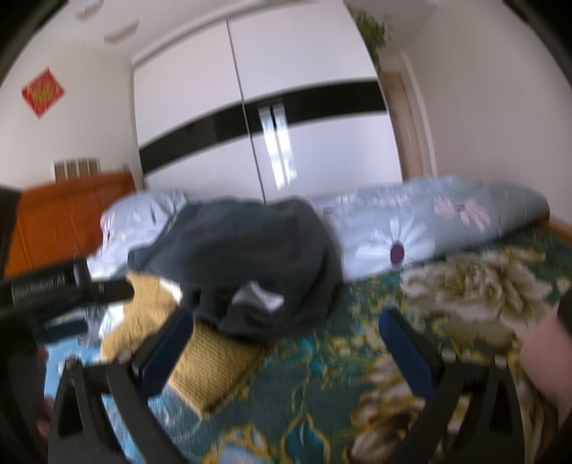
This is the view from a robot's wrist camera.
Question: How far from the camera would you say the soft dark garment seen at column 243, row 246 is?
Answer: 26.6 centimetres

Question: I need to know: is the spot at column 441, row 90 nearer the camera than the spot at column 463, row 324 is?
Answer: no

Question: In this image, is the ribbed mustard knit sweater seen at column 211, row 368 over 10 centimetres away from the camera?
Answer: yes

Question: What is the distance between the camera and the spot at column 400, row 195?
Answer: 68.5 centimetres

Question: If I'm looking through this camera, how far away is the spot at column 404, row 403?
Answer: 12.7 centimetres

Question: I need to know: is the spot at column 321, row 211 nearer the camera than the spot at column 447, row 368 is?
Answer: no

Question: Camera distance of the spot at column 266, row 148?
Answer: 140.6 centimetres

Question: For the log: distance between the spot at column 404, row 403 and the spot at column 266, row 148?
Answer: 152.7 centimetres

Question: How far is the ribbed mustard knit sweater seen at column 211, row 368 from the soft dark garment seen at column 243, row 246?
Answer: 14.9 centimetres

